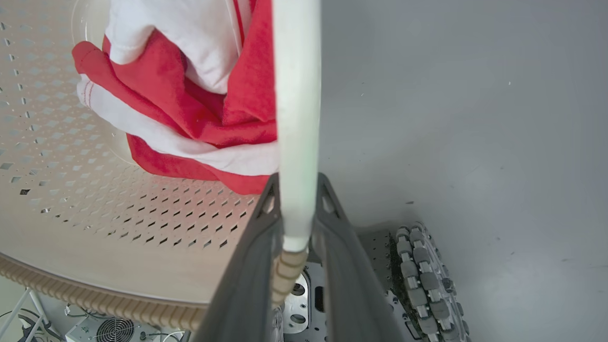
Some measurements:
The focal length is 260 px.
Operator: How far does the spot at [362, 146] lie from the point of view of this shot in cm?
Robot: The depth is 43.8 cm.
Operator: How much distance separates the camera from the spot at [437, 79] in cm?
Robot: 37.2 cm.
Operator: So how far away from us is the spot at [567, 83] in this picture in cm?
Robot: Estimated at 34.1 cm.
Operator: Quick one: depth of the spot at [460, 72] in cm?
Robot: 36.2 cm or so.
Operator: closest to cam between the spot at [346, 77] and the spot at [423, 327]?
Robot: It looks like the spot at [423, 327] is nearer.
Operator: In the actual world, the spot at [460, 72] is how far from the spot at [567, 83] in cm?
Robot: Best guess: 13.7 cm.
